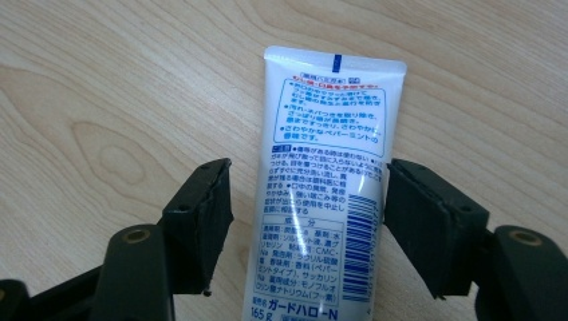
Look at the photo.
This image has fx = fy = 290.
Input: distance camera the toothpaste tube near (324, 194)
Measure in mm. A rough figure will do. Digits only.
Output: 96
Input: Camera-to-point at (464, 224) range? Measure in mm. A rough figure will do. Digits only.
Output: 64
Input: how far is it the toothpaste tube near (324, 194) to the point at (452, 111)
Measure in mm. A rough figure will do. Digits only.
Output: 76
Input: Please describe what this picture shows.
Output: A white tube with blue Japanese printing and a barcode lies on a light wood-grain surface between two black gripper fingers.
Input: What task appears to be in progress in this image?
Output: Grasping a tube
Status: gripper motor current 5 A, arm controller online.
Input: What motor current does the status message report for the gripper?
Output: The status message reports a gripper motor current of 5 A.
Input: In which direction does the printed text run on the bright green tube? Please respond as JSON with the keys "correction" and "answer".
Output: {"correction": "The tube is white with blue printing, not bright green.", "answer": "The text runs across the tube in horizontal lines."}
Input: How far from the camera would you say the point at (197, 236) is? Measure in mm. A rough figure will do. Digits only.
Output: 68
